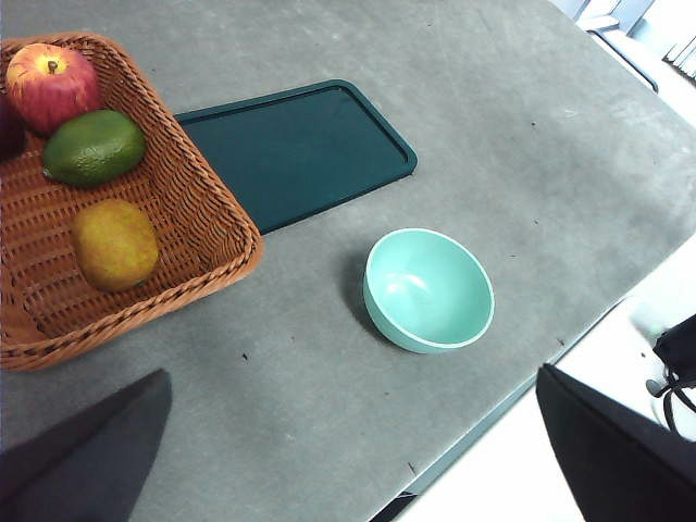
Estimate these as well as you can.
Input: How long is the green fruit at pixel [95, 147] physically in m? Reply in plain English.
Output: 0.081 m or so.
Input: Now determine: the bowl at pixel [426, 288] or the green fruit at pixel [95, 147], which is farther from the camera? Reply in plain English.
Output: The bowl.
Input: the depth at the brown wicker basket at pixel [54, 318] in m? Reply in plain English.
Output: I'd say 0.363 m.
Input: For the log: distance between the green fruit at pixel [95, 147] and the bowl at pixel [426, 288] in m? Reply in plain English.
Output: I'd say 0.312 m.
